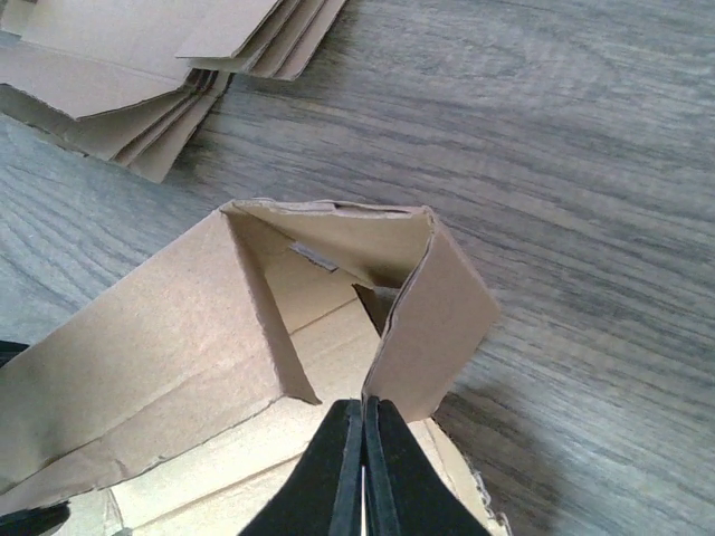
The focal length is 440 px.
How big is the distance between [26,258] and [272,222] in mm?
266

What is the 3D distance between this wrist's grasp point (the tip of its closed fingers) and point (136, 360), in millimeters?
60

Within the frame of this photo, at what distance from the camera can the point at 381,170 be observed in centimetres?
19.6

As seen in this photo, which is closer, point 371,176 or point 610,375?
point 610,375

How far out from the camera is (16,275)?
0.952 feet

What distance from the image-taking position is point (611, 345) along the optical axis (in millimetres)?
153

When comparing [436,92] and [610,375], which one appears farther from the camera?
[436,92]

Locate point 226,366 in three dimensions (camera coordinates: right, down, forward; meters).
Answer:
(-0.029, 0.022, 0.098)

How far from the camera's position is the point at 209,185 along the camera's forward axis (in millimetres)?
234

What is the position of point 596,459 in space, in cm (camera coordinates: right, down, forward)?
(8.4, 6.7, 15.0)

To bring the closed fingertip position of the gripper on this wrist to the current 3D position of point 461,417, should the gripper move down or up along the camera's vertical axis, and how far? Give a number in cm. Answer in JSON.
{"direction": "down", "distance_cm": 2.4}

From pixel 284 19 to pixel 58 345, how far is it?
16.2cm

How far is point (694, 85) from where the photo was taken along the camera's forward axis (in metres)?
0.15

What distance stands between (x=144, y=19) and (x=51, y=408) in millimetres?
237

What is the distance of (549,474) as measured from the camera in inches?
6.10

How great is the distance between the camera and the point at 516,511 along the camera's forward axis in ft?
0.52

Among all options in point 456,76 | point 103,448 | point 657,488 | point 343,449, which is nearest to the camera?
point 343,449

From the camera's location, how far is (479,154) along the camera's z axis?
179mm

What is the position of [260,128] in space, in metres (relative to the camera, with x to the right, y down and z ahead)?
(-0.049, -0.072, 0.226)

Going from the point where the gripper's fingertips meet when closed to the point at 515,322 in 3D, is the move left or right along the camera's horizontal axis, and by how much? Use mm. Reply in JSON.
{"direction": "right", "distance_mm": 60}

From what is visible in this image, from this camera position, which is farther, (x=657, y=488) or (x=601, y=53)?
(x=601, y=53)

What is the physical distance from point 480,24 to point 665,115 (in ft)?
0.27

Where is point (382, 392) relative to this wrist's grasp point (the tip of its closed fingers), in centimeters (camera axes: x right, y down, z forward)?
(0.5, -0.4, 1.0)

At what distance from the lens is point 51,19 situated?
0.30 metres

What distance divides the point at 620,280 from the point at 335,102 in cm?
14.5

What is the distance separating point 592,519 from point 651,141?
135 millimetres

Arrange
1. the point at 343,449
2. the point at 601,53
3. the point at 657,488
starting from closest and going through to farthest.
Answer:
the point at 343,449, the point at 657,488, the point at 601,53
